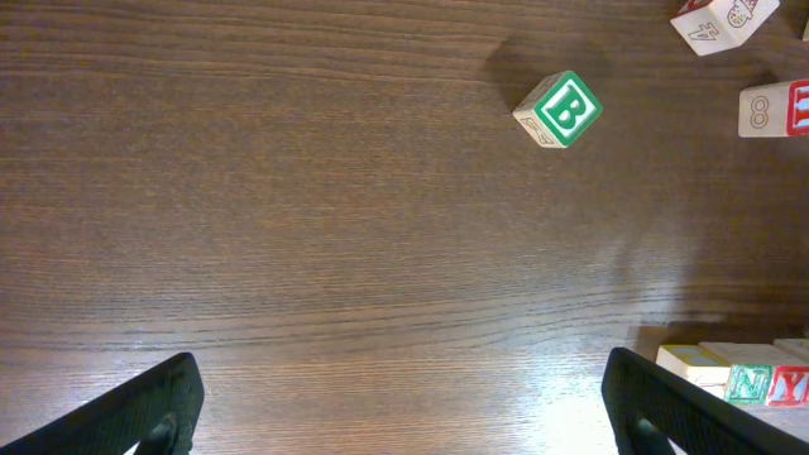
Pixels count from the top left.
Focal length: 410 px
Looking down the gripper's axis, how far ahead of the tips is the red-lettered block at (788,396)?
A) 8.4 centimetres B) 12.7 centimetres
B)
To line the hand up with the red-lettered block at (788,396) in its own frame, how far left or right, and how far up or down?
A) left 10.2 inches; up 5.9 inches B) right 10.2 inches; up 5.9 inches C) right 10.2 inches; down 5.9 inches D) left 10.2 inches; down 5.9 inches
C)
